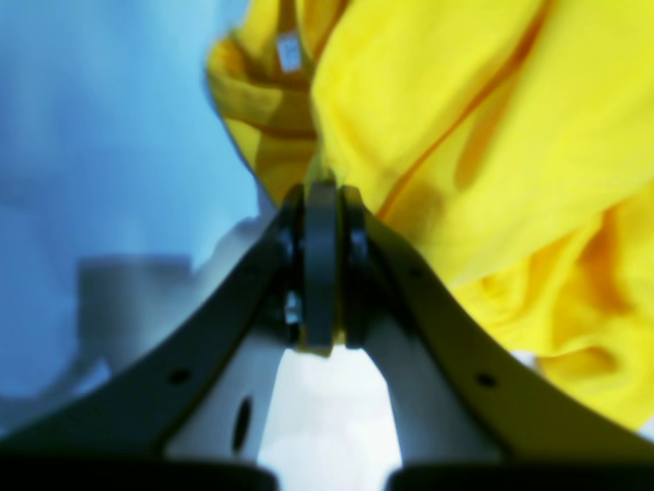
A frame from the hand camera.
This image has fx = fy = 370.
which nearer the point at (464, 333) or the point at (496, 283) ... point at (464, 333)
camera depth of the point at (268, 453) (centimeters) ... 16.6
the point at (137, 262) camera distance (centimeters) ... 15.4
